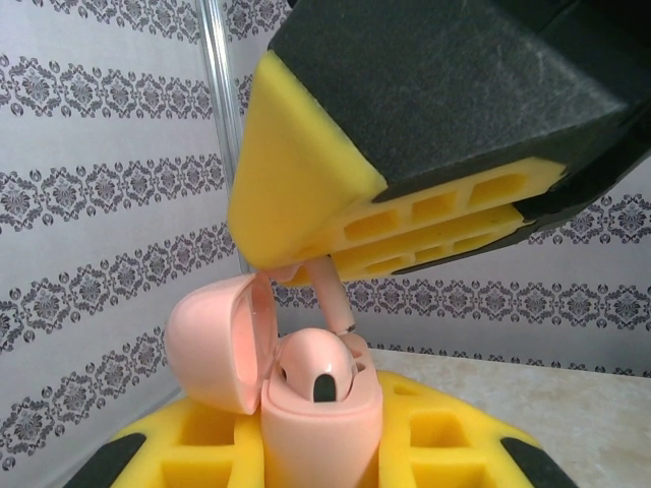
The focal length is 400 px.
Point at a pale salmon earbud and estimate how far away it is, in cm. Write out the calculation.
Position in the image: (317, 366)
Opposite edges: (280, 350), (352, 379)
Size in pixels = √((352 − 280)² + (379 − 350)²) = 78 px
Real size ≈ 1.3 cm
Depth = focal length × real size / size in pixels = 400 × 1.3 / 78 = 6.7 cm
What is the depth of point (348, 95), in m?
0.064
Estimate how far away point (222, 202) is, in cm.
79.9
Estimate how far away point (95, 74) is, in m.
0.564
